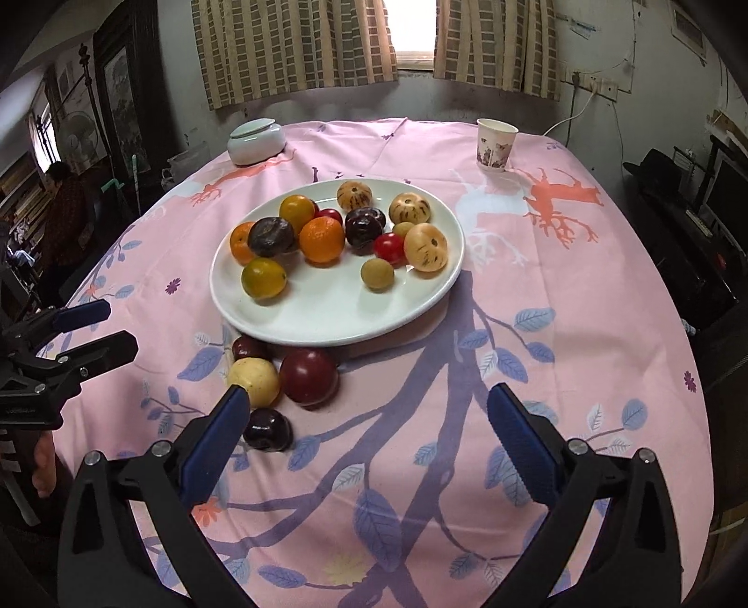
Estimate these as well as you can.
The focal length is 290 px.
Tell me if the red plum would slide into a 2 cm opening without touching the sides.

no

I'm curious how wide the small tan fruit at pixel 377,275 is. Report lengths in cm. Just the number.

3

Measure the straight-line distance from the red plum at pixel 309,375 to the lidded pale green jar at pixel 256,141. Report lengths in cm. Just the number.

56

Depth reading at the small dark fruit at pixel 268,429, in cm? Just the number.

16

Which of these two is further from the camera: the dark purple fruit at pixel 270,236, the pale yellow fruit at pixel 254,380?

dark purple fruit

